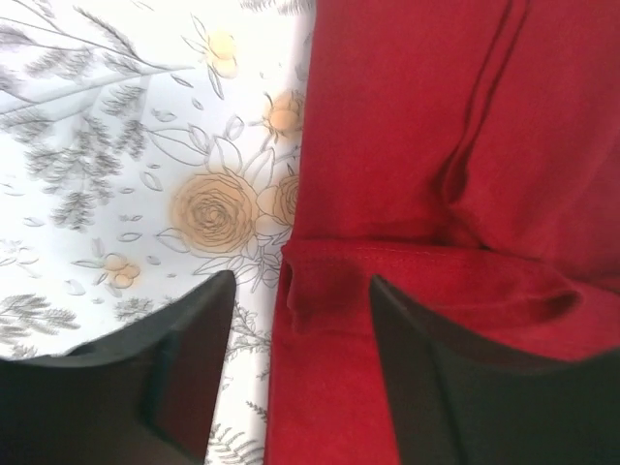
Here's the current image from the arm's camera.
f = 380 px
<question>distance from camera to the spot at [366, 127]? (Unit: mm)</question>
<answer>around 156 millimeters</answer>
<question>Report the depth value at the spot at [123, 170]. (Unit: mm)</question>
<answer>around 163 millimeters</answer>
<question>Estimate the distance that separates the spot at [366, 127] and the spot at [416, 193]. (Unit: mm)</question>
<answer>around 38 millimeters</answer>
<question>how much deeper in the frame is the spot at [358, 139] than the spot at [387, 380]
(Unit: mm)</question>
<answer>around 35 millimeters</answer>
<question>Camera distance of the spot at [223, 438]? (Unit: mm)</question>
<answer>around 214 millimeters</answer>
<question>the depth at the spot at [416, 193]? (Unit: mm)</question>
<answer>around 170 millimeters</answer>
